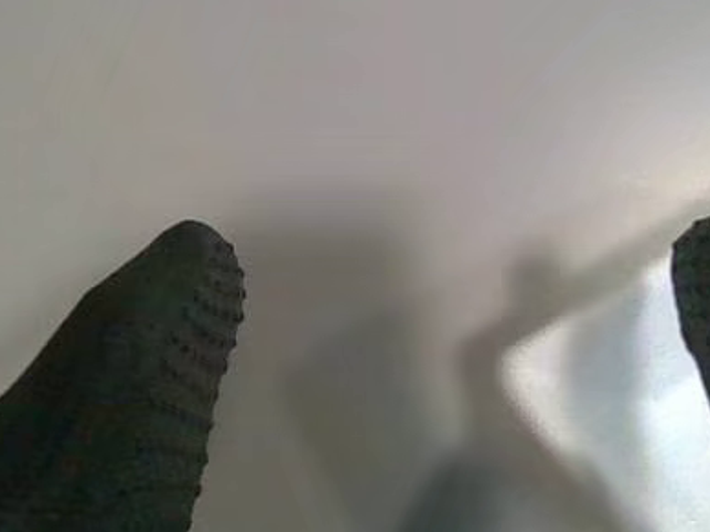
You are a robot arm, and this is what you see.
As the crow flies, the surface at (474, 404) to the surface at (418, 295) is 30mm.
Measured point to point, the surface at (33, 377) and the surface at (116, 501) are 14mm apart.
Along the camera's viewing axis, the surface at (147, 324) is 75mm out.
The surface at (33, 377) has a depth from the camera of 72mm.
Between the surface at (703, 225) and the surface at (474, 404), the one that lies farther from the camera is the surface at (474, 404).
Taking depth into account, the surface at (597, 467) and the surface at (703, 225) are 82mm apart.
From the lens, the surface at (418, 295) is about 183mm away.
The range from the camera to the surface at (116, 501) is 67mm.
